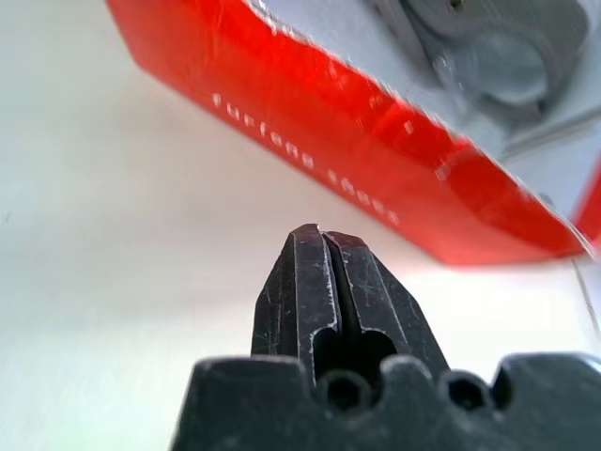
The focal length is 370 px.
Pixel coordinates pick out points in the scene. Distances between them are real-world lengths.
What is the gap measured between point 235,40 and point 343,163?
0.222 ft

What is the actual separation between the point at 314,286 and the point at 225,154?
0.468 feet

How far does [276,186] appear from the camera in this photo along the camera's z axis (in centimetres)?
19.7

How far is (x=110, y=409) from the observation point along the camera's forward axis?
0.507 ft

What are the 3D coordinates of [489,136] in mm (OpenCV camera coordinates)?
(120, -54, 227)

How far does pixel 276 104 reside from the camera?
0.146m

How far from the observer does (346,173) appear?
0.176 meters

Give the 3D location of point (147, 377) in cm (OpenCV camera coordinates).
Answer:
(-6.4, 6.7, 16.1)

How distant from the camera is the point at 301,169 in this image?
0.635 ft

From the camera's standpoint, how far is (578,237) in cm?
13.2

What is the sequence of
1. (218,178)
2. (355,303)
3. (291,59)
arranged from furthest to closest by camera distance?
1. (218,178)
2. (291,59)
3. (355,303)

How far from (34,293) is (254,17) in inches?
5.68

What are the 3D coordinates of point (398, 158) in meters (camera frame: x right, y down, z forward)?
(0.040, -0.026, 0.142)

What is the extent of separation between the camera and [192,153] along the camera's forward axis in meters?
0.193

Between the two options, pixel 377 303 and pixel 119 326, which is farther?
pixel 119 326

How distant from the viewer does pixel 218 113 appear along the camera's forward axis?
0.633ft

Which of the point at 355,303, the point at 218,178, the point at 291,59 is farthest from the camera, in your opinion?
the point at 218,178

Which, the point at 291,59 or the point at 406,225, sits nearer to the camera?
the point at 291,59

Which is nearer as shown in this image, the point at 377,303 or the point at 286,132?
the point at 377,303

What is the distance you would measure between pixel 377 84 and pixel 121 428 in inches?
6.61

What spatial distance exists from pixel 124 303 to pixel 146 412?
0.155ft

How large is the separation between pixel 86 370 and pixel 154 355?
0.090ft

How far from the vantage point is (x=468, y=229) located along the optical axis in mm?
161
